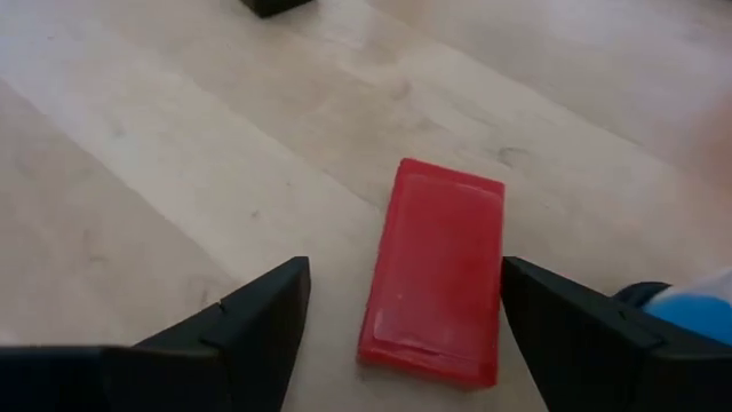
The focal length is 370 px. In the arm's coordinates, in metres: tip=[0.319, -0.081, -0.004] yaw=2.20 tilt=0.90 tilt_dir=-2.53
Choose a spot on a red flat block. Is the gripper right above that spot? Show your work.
Red flat block: at (440, 269)
Going straight down, the gripper lands at: (403, 270)
Offset right in the image: about 0.010 m
Offset up in the image: about -0.002 m
Image right, in the arm's axes = (cos(yaw), sin(yaw)) = (cos(2.20), sin(2.20)) = (-0.589, 0.808)
Image up, in the arm's axes = (-sin(yaw), cos(yaw)) = (-0.808, -0.589)
Move = offset right * image right + offset up * image up = 0.010 * (-0.589, 0.808) + (-0.002) * (-0.808, -0.589) = (-0.004, 0.009) m
Target = tip + move = (0.319, -0.081) + (-0.004, 0.009) = (0.315, -0.072) m
Length of the move = sqrt((-0.004)^2 + 0.009^2) = 0.010 m
Lined up (within 0.02 m)? 0.010 < 0.02, so yes
